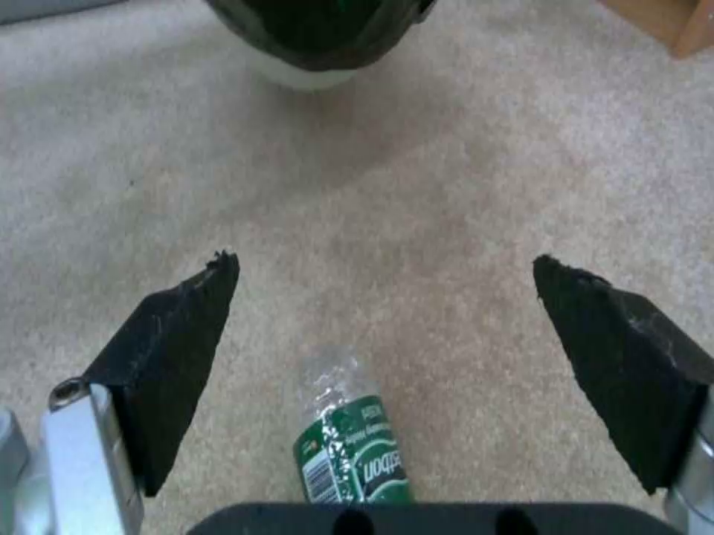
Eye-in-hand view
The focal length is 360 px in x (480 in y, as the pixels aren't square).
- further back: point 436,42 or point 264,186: Point 436,42
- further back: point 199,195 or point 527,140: Point 527,140
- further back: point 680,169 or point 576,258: Point 680,169
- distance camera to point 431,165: 0.39 meters
